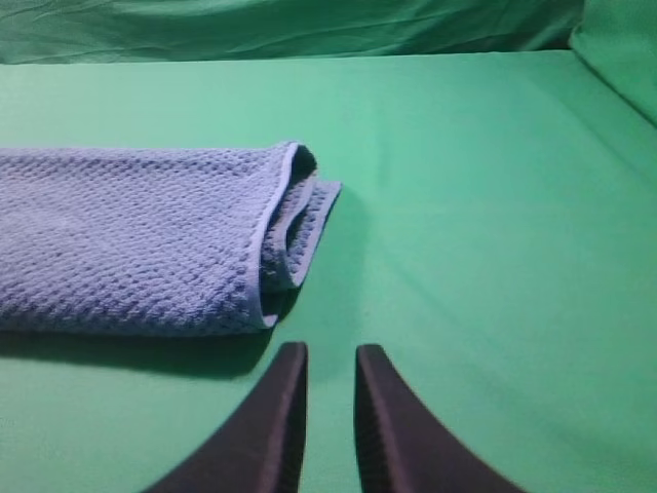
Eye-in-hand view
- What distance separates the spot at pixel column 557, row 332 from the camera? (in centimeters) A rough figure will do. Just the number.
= 28
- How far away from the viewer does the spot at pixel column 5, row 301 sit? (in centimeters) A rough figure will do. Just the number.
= 30
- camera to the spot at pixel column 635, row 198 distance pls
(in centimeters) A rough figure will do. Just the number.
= 38
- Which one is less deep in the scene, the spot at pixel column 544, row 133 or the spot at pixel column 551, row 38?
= spot at pixel column 544, row 133
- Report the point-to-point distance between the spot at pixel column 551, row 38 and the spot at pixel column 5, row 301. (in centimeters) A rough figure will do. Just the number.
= 66
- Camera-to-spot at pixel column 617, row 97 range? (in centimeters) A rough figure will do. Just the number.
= 51
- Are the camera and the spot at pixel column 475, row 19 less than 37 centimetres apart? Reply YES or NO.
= NO
